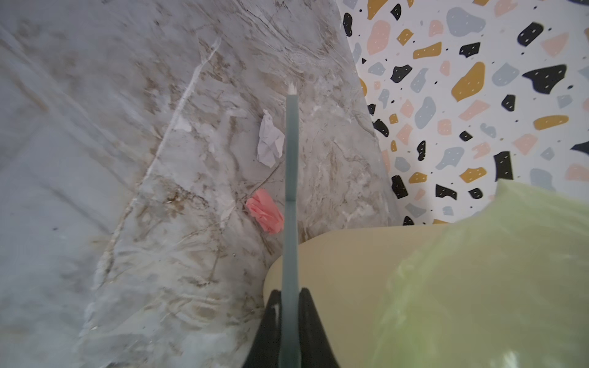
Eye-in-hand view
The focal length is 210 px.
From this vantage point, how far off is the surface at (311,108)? The depth is 37.8 centimetres.
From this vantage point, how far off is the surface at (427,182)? The depth is 48.6 centimetres.
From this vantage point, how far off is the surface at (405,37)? The depth is 43.5 centimetres.
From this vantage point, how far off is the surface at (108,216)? The depth is 18.7 centimetres.
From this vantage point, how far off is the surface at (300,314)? The depth is 7.7 centimetres.
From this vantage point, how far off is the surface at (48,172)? The depth is 16.9 centimetres.
